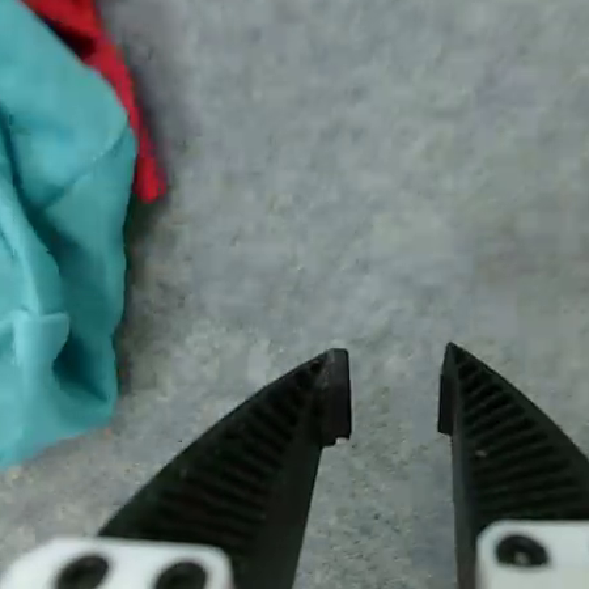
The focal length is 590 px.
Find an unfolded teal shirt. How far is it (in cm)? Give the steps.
Location: (38, 250)
Edges: (54, 34), (54, 441)
Apparent span = 441 − 34 = 407 px
Physical span ≈ 10.7 cm
Distance from the camera = focal length × physical span ÷ apparent span = 590 × 10.7 ÷ 407 = 15.5 cm
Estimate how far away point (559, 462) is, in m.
0.092
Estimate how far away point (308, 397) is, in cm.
11.2
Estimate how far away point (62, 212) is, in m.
0.154
